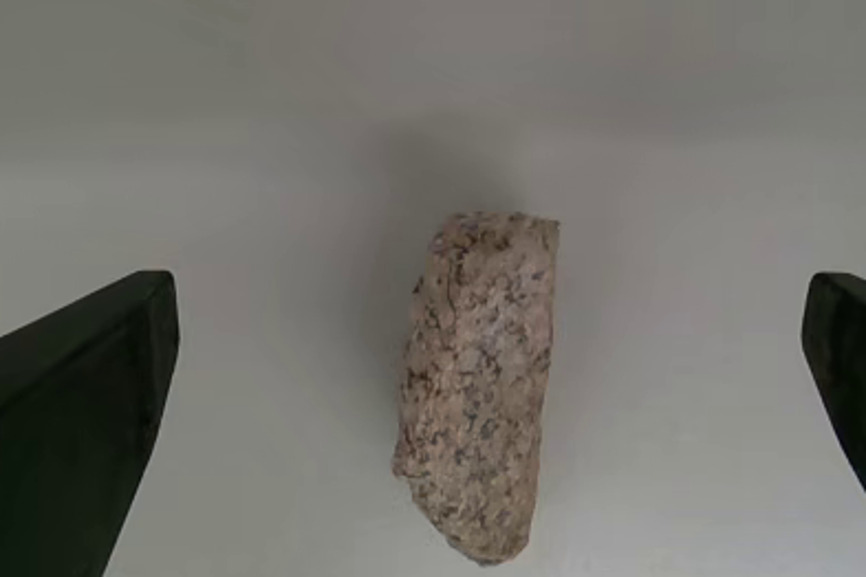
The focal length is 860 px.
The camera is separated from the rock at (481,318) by 14.2 cm.
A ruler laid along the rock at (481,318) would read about 6.0 cm.
